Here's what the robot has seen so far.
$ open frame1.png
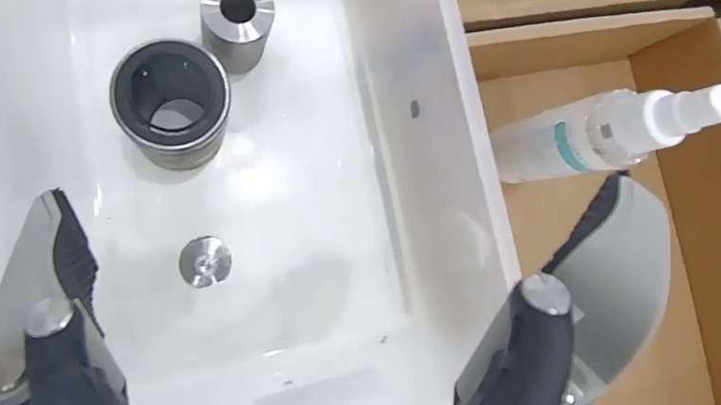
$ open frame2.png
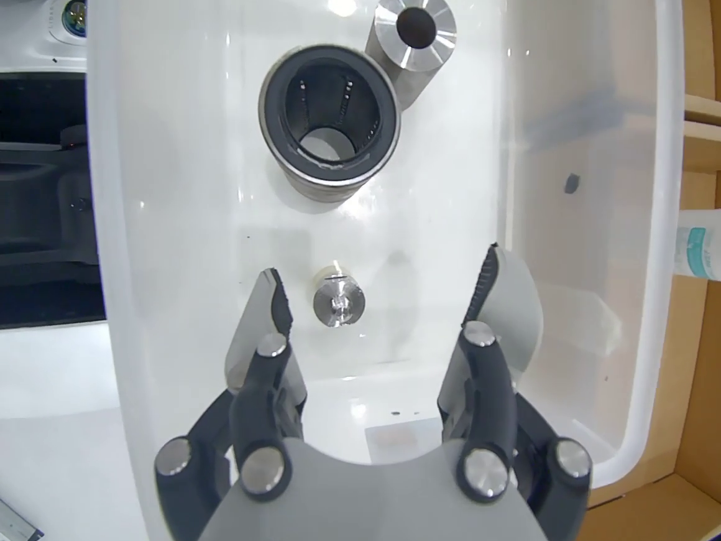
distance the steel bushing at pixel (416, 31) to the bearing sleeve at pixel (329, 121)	6 cm
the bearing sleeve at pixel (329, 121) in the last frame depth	16 cm
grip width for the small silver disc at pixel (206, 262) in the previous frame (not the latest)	3 cm
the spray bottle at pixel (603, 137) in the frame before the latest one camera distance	21 cm
